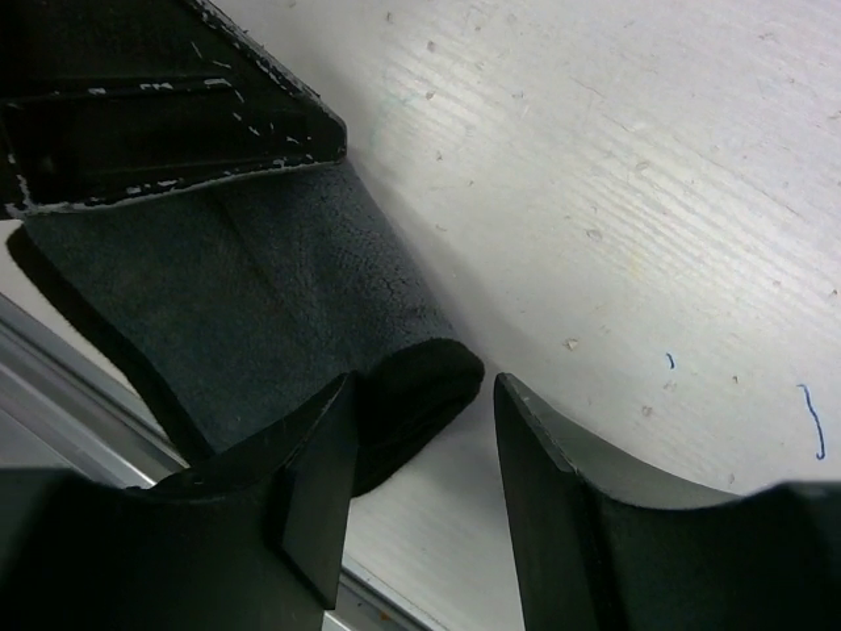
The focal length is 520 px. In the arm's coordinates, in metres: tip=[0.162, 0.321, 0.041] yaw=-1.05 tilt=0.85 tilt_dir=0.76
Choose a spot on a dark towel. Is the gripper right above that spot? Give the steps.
Dark towel: pixel (231, 296)
Spot straight below the gripper: (426, 385)
Offset right in the picture ≈ -0.069 m
Offset up in the picture ≈ 0.026 m
Picture right, in the arm's axes = (cos(yaw), sin(yaw)) = (cos(-1.05), sin(-1.05)) = (0.498, -0.867)
Picture up, in the arm's axes = (-sin(yaw), cos(yaw)) = (0.867, 0.498)
Move = offset right × picture right + offset up × picture up = -0.069 × (0.498, -0.867) + 0.026 × (0.867, 0.498) = (-0.012, 0.073) m
Target = tip + move = (0.162, 0.321) + (-0.012, 0.073) = (0.150, 0.394) m
Length of the move = √((-0.012)² + 0.073²) = 0.074 m
Lined up (within 0.02 m)? 0.074 ≥ 0.02, so no
